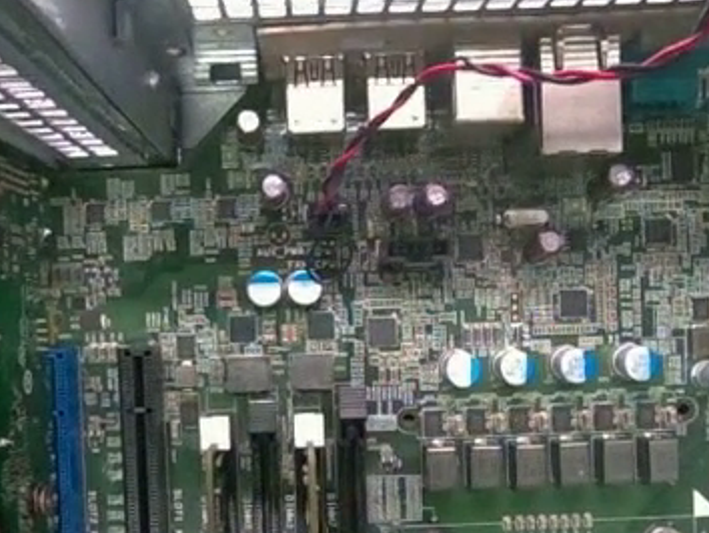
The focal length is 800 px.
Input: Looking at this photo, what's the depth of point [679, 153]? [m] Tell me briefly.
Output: From the viewpoint of this photo, point [679, 153] is 0.198 m away.
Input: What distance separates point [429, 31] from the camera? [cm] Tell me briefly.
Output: Point [429, 31] lies at roughly 16.3 cm from the camera.
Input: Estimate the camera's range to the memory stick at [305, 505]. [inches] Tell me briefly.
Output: Measured from the camera, the memory stick at [305, 505] is 7.2 in away.
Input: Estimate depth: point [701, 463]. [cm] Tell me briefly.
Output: The range from the camera to point [701, 463] is 19.5 cm.
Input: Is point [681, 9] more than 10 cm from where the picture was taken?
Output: yes
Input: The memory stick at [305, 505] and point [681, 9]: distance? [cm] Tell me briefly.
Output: A string stretched from the memory stick at [305, 505] to point [681, 9] would measure 13.1 cm.
